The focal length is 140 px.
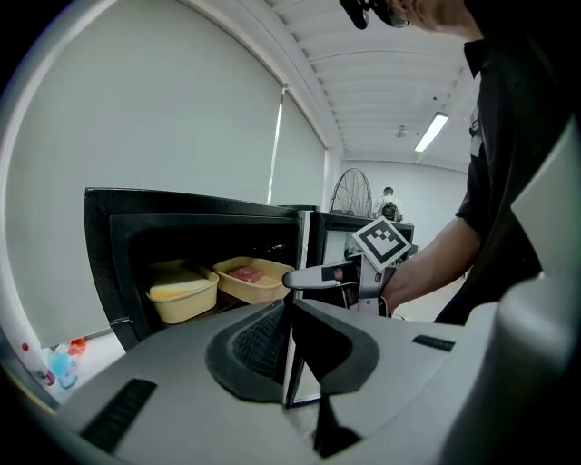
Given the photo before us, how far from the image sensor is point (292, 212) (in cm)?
30.4

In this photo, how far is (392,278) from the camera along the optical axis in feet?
0.518

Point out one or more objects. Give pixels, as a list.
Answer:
- open yellow container (249, 277)

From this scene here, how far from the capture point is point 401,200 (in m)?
2.730

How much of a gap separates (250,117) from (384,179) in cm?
341.1

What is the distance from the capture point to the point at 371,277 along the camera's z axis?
14.9 centimetres

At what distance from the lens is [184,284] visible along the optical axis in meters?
0.190

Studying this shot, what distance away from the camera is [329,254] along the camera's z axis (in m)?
0.359

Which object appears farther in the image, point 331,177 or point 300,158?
point 331,177

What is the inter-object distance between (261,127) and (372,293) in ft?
4.554

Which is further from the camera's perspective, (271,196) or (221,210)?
(271,196)

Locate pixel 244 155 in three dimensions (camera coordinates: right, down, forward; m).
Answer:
(-0.333, -0.602, 0.956)

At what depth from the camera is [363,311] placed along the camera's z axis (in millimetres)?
152

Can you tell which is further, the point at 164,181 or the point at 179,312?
the point at 164,181

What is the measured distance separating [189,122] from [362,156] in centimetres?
372.5

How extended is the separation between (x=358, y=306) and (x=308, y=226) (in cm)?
22.2

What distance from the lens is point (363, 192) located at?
284.9 centimetres

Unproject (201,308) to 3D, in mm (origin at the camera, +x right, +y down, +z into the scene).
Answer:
(-133, 116, 174)
